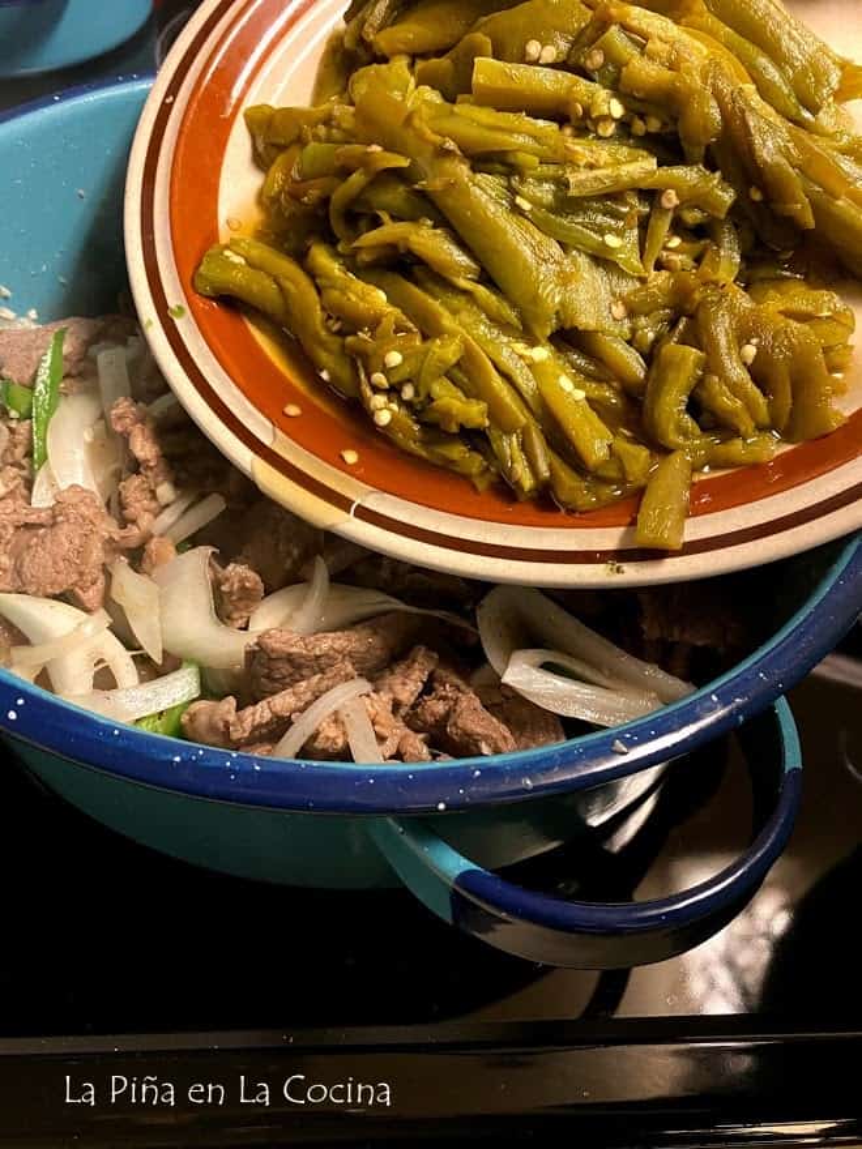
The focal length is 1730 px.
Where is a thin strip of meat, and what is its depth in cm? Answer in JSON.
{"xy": [327, 652], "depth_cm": 48.9}
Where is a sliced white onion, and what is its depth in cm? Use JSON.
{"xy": [337, 609], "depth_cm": 51.4}
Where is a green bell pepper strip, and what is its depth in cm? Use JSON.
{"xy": [46, 396], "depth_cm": 55.8}
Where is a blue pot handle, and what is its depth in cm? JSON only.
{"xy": [605, 922], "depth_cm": 43.4}
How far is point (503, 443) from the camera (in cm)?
48.0
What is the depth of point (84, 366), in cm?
57.6
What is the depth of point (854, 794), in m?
0.548
